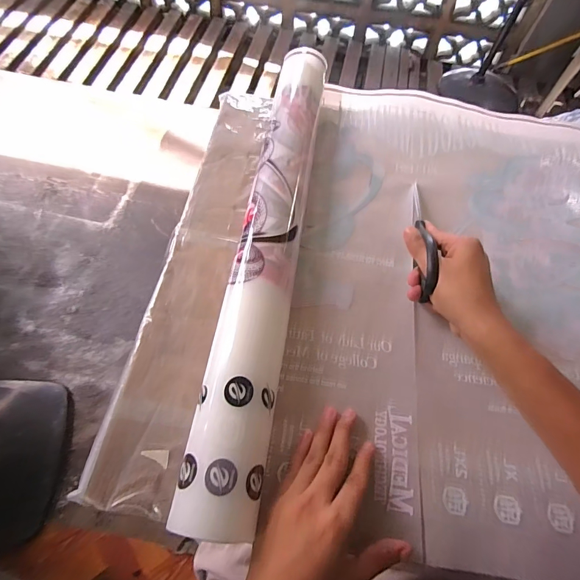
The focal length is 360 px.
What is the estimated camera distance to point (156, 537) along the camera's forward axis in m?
0.941

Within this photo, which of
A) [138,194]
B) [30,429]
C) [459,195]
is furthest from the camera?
[138,194]

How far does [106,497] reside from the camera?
1.007 ft

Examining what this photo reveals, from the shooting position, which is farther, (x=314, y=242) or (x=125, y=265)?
(x=125, y=265)

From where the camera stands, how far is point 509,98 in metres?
1.821

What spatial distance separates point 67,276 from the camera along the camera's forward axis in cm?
128.8

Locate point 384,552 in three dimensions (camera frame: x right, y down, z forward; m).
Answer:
(0.075, 0.208, 0.286)

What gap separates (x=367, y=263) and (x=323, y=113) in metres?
0.265

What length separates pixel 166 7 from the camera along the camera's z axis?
2113 millimetres

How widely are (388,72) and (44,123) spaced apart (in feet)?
5.726

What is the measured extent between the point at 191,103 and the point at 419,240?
1726mm

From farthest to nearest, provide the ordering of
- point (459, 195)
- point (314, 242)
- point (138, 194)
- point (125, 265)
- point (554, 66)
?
1. point (554, 66)
2. point (138, 194)
3. point (125, 265)
4. point (459, 195)
5. point (314, 242)

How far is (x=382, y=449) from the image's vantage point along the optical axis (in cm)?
33.4

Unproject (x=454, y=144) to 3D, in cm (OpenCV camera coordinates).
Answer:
(23.8, -21.0, 52.2)

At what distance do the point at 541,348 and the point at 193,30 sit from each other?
2391 mm

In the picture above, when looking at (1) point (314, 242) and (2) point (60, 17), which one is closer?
(1) point (314, 242)

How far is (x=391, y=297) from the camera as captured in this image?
15.94 inches

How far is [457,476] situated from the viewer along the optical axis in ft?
1.066

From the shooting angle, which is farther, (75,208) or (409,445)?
(75,208)

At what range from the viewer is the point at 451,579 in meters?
0.404

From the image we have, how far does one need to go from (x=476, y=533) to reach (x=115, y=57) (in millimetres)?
2365

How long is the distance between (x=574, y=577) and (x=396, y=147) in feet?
1.621

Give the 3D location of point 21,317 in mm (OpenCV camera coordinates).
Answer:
(-891, 92, 1201)
